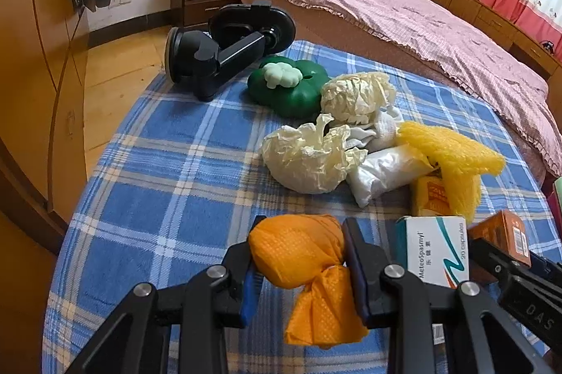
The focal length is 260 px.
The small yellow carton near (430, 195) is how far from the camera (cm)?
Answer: Estimated at 19.4 centimetres.
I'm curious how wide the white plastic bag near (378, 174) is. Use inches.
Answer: Just about 1.3 inches.
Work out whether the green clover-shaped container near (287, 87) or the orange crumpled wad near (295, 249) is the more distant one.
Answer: I think the green clover-shaped container.
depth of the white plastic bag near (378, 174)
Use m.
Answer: Estimated at 0.190 metres.
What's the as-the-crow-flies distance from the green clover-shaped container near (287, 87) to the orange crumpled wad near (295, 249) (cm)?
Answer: 17.6 centimetres
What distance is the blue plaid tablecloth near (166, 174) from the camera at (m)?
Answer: Depth: 0.176 metres.
